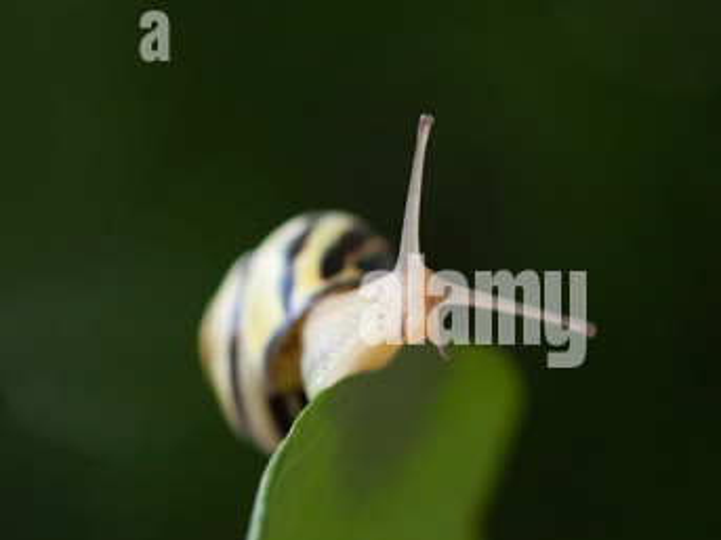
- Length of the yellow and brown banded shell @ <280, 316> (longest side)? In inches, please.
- 0.8 inches
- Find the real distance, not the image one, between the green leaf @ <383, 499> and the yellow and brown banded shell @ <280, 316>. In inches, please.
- 1.1 inches
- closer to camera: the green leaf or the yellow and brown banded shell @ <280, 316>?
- The green leaf
